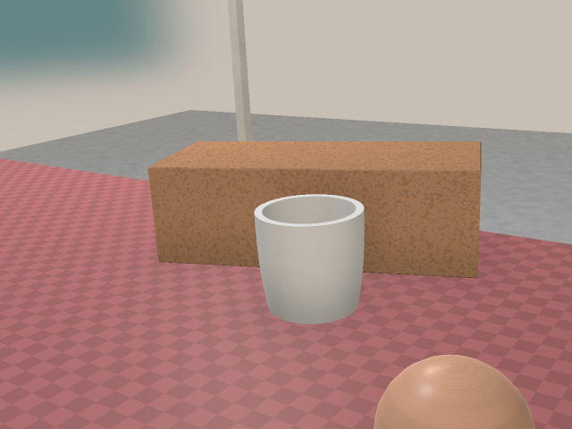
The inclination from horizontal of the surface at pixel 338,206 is 90°.
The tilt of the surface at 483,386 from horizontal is 23°.
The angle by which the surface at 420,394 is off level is 36°.
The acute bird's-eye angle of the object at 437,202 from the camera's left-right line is 15°.
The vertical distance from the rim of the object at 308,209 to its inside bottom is 5.8 cm.
